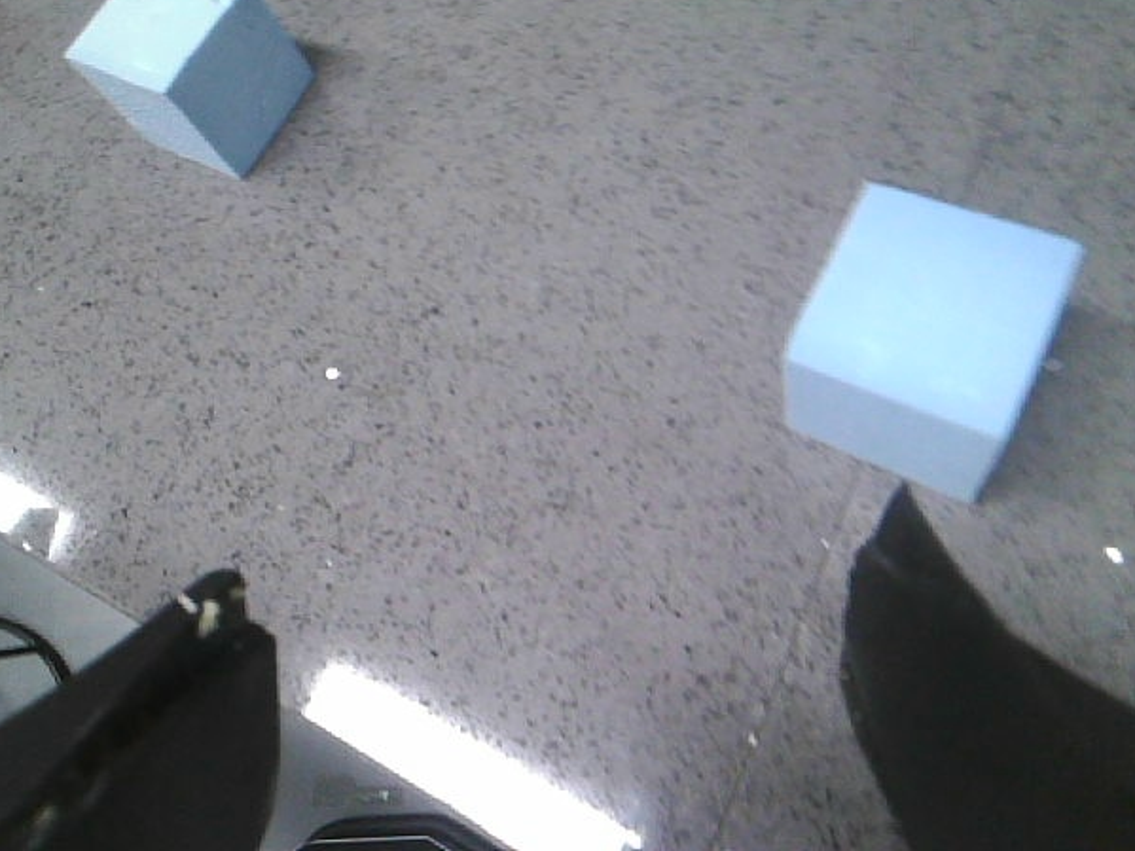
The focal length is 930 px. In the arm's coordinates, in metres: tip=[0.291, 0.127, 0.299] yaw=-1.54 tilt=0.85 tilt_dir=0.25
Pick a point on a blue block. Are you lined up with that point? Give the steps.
Blue block: at (923, 330)
Spot straight below the gripper: (707, 756)
Offset right in the picture ≈ 0.073 m
Offset up in the picture ≈ 0.100 m
Picture right, in the arm's axes = (cos(yaw), sin(yaw)) = (cos(-1.54), sin(-1.54)) = (0.031, -1.000)
Picture up, in the arm's axes = (-sin(yaw), cos(yaw)) = (1.000, 0.031)
Move = offset right · picture right + offset up · picture up = 0.073 · (0.031, -1.000) + 0.100 · (1.000, 0.031) = (0.102, -0.070) m
Goal = tip + move = (0.291, 0.127) + (0.102, -0.070) = (0.393, 0.057) m
Length of the move = √(0.102² + (-0.070)²) = 0.124 m
Lined up (within 0.02 m)? 0.124 ≥ 0.02, so no
